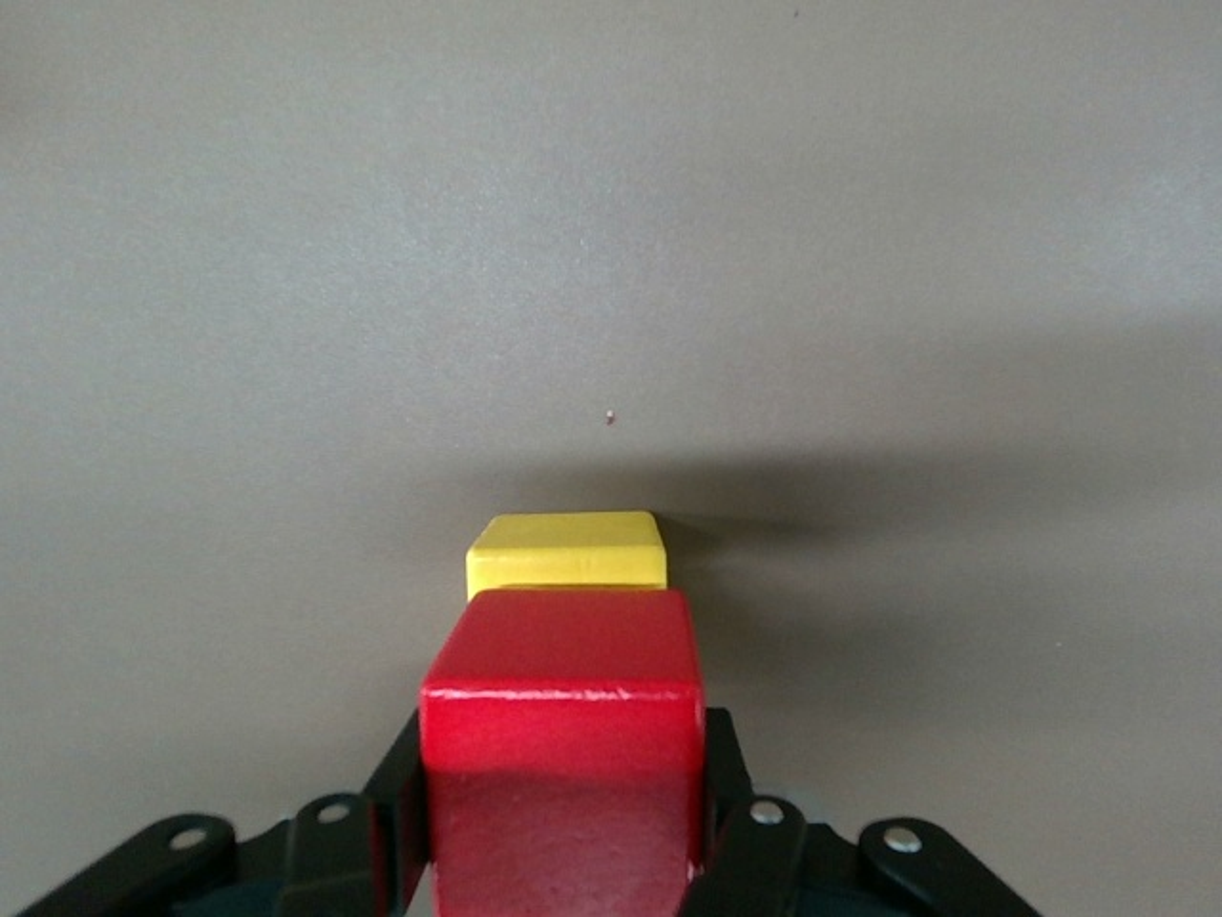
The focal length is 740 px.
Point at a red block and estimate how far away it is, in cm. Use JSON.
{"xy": [562, 696], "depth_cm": 12.8}
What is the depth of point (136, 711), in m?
0.236
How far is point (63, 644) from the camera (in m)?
0.232
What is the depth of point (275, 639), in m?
0.233
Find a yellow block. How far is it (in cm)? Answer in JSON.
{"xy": [527, 549], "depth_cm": 18.6}
